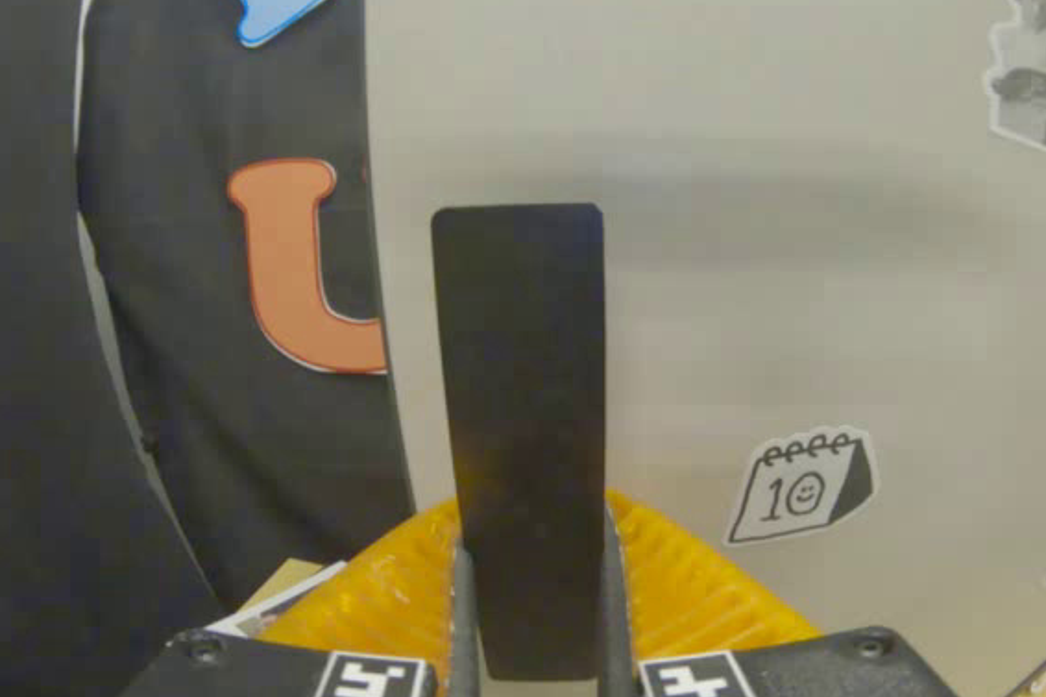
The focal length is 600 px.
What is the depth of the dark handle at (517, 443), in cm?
12.7
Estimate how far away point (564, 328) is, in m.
0.118
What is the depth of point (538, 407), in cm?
11.9
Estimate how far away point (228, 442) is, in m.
0.713
